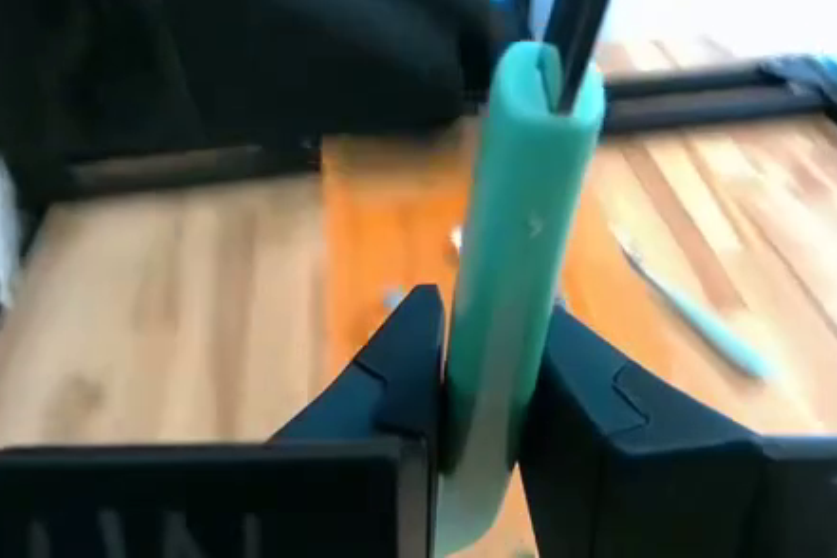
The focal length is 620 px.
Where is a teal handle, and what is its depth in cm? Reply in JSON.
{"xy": [536, 143], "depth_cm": 6.1}
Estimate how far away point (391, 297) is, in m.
0.454
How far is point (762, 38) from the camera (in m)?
0.695
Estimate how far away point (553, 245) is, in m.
0.067
